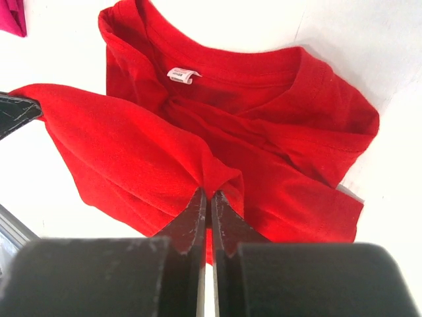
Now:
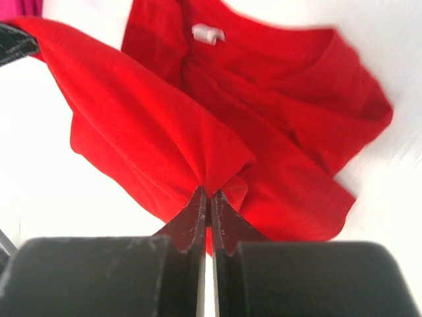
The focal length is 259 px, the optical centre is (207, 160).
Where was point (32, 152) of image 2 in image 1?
[41, 144]
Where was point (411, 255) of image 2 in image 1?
out of view
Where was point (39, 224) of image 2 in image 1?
[61, 216]
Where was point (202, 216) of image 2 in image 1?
on the gripper
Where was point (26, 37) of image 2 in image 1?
moved
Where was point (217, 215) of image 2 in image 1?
on the gripper
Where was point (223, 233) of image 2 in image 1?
on the gripper
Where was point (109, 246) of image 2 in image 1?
on the gripper
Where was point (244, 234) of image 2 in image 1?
on the gripper
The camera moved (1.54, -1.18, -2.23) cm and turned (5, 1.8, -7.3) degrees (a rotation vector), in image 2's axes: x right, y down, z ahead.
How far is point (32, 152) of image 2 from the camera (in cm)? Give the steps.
Same point in image 1: (41, 144)
Lens distortion: small
Without the rotation = (41, 144) rotated by (-5, -1.8, 7.3) degrees = (32, 145)
Parallax in y = 145 - 152 = -7 px, too small to triangulate
Depth by eye ≈ 43.2 cm
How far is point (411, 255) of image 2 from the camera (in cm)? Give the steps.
Same point in image 1: out of view, so can't triangulate
Depth by eye ≈ 19.6 cm
